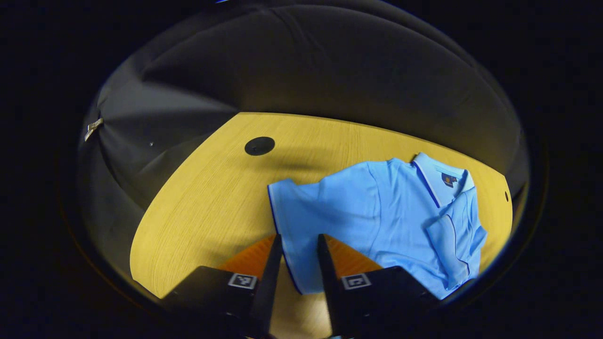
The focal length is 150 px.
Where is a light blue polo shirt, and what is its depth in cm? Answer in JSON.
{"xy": [377, 212], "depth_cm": 15.9}
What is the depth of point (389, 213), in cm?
15.6
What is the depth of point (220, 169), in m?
0.223
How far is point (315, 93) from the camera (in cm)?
25.8
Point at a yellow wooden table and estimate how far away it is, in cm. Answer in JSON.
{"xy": [212, 197], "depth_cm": 18.8}
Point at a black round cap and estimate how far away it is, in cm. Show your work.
Pixel: (259, 146)
Edges: (244, 148), (275, 144)
Apparent size = √((275 - 244)² + (148 - 144)²) = 31 px
Real size ≈ 5.7 cm
Depth = focal length × real size / apparent size = 150 × 5.7 / 31 = 27.6 cm
